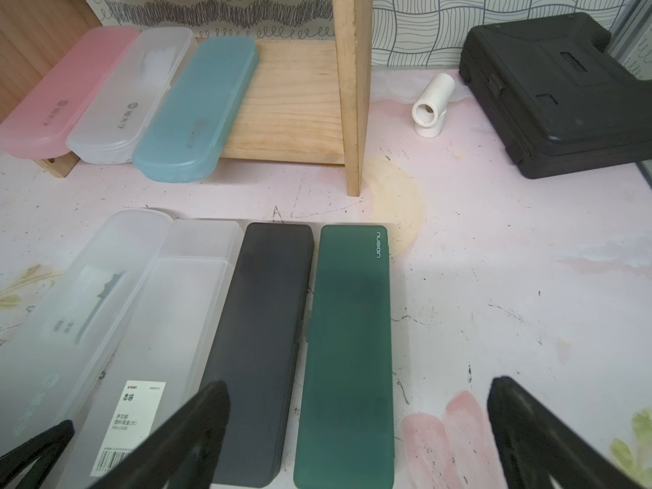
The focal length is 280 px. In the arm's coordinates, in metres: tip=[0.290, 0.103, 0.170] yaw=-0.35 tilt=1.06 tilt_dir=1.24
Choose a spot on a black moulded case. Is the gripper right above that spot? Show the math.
Black moulded case: pixel (574, 116)
Where the gripper would land: (361, 418)
Gap right in the picture ≈ 0.231 m
Gap up in the picture ≈ 0.261 m
Picture right, in the arm's axes = (cos(yaw), sin(yaw)) = (cos(-0.35), sin(-0.35)) = (0.939, -0.343)
Picture up, in the arm's axes = (-sin(yaw), cos(yaw)) = (0.343, 0.939)
Move = gap right × picture right + gap up × picture up = 0.231 × (0.939, -0.343) + 0.261 × (0.343, 0.939) = (0.306, 0.166) m
Target = tip + move = (0.290, 0.103) + (0.306, 0.166) = (0.596, 0.269) m
Length of the move = √(0.306² + 0.166²) = 0.348 m
Lined up (within 0.02 m)? 0.348 ≥ 0.02, so no
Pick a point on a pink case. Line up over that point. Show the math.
Pink case: pixel (31, 133)
Where the gripper would land: (361, 418)
Gap right in the picture ≈ -0.330 m
Gap up in the picture ≈ 0.219 m
Picture right, in the arm's axes = (cos(yaw), sin(yaw)) = (cos(-0.35), sin(-0.35)) = (0.939, -0.343)
Picture up, in the arm's axes = (-sin(yaw), cos(yaw)) = (0.343, 0.939)
Move = gap right × picture right + gap up × picture up = -0.330 × (0.939, -0.343) + 0.219 × (0.343, 0.939) = (-0.235, 0.319) m
Target = tip + move = (0.290, 0.103) + (-0.235, 0.319) = (0.055, 0.422) m
Length of the move = √((-0.235)² + 0.319²) = 0.396 m
Lined up already (within 0.02 m)? 0.396 ≥ 0.02, so no
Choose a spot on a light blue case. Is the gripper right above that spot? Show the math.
Light blue case: pixel (175, 155)
Where the gripper would land: (361, 418)
Gap right in the picture ≈ -0.172 m
Gap up in the picture ≈ 0.189 m
Picture right, in the arm's axes = (cos(yaw), sin(yaw)) = (cos(-0.35), sin(-0.35)) = (0.939, -0.343)
Picture up, in the arm's axes = (-sin(yaw), cos(yaw)) = (0.343, 0.939)
Move = gap right × picture right + gap up × picture up = -0.172 × (0.939, -0.343) + 0.189 × (0.343, 0.939) = (-0.097, 0.236) m
Target = tip + move = (0.290, 0.103) + (-0.097, 0.236) = (0.193, 0.339) m
Length of the move = √((-0.097)² + 0.236²) = 0.255 m
Lined up (within 0.02 m)? 0.255 ≥ 0.02, so no
